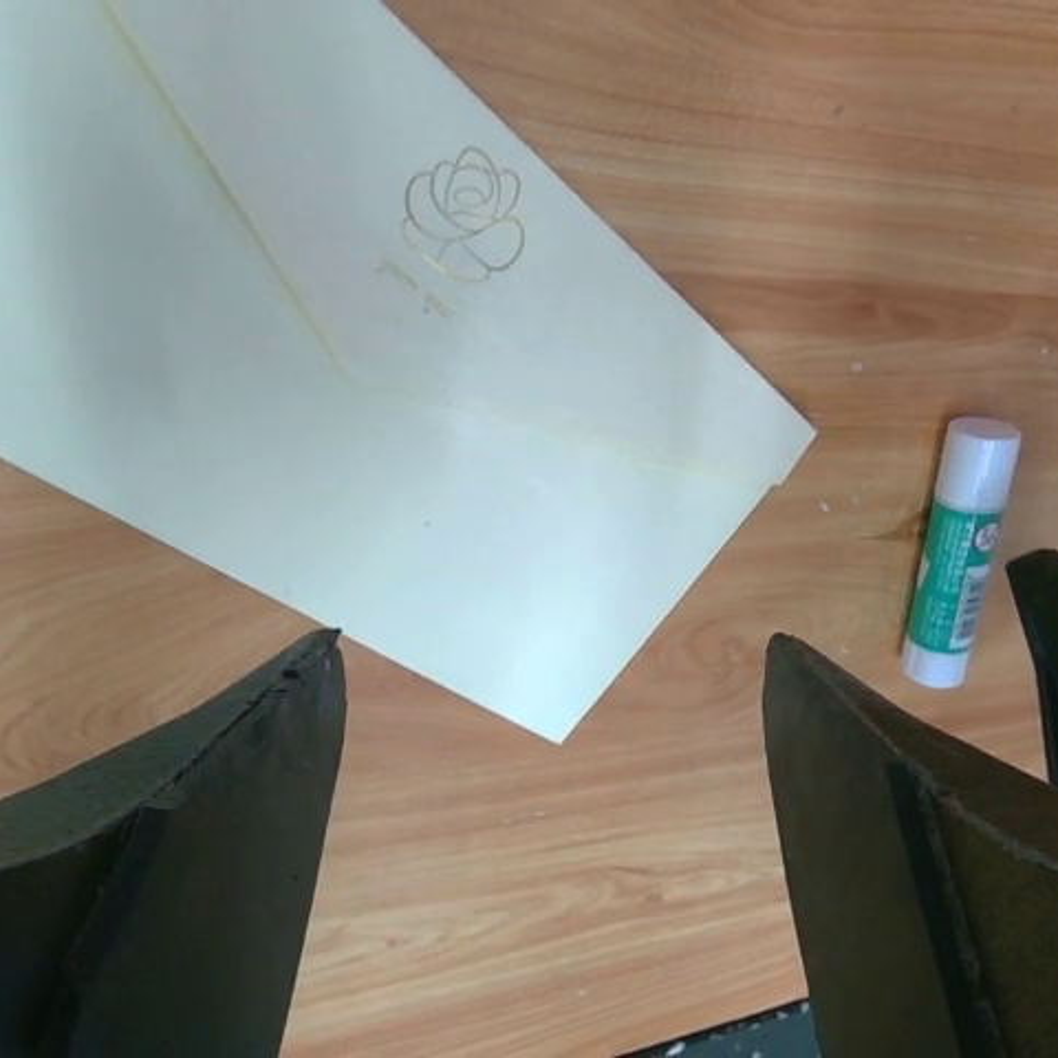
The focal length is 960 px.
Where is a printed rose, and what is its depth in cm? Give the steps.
Pixel: (463, 230)
Endpoints: (439, 164), (497, 271)
Size in the image = √((497 − 439)² + (271 − 164)²) = 122 px
Physical size ≈ 2.4 cm
Depth = focal length × physical size ÷ size in the image = 960 × 2.4 ÷ 122 = 18.9 cm
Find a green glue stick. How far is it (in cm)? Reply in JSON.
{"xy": [981, 439], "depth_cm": 26.6}
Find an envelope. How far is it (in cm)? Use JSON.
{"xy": [223, 274], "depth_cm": 18.2}
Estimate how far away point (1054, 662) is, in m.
0.238
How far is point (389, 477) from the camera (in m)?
0.212
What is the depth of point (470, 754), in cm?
25.5
